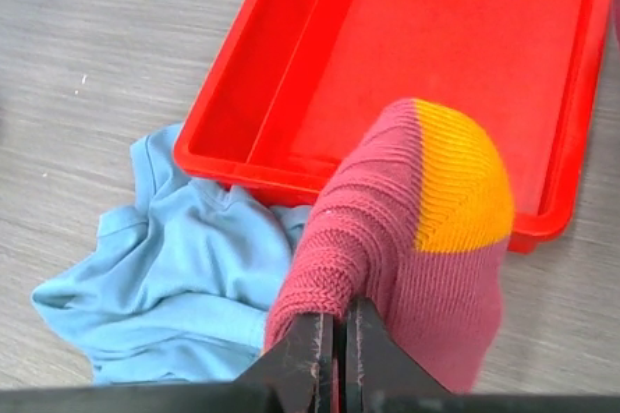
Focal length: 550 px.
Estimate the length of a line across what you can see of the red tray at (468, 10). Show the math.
Actual span ~ 29.2 cm
Edges: (235, 21), (594, 89)
Span in pixels = sqrt((594 - 235)**2 + (89 - 21)**2) = 365 px
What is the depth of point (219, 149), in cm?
45.2
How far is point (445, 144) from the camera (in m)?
0.16
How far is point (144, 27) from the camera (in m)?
0.60
